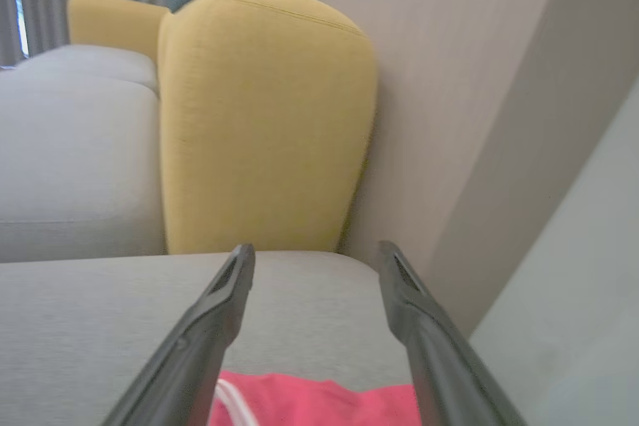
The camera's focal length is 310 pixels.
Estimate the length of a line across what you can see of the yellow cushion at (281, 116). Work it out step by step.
Actual size ~ 29.6 cm
Edges: (162, 119), (372, 115)
Apparent size = sqrt((372 - 162)**2 + (119 - 115)**2) = 210 px
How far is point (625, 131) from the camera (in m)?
0.393
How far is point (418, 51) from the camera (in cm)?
41.8
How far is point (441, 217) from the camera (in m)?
0.396
